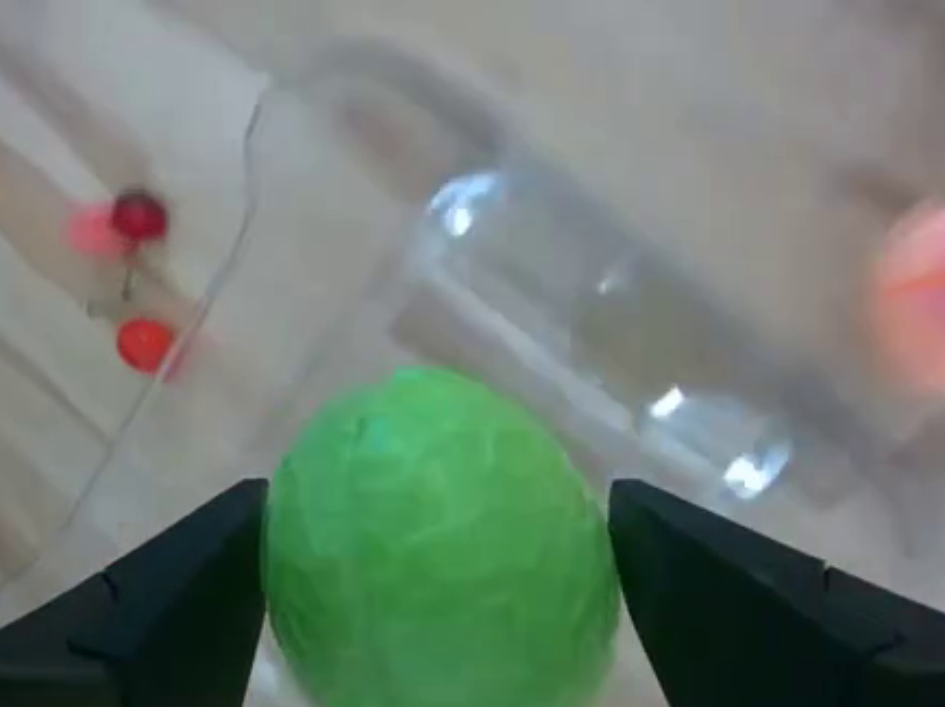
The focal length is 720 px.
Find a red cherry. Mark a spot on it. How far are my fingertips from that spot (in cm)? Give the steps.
Where the fingertips would meet: at (460, 510), depth: about 10.9 cm
Red cherry: at (138, 209), depth: about 29.4 cm
Ahead = object depth - fingertip depth = 29.4 - 10.9 = 18.5 cm
Right of the fingertips: about -11.6 cm
Down from the fingertips: about -9.3 cm
Total distance = sqrt(ahead^2 + right^2 + down^2) = sqrt(18.5^2 + (-11.6)^2 + (-9.3)^2) = 23.7 cm
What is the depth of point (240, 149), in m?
0.288
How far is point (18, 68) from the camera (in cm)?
33.0
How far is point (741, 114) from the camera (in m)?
0.213
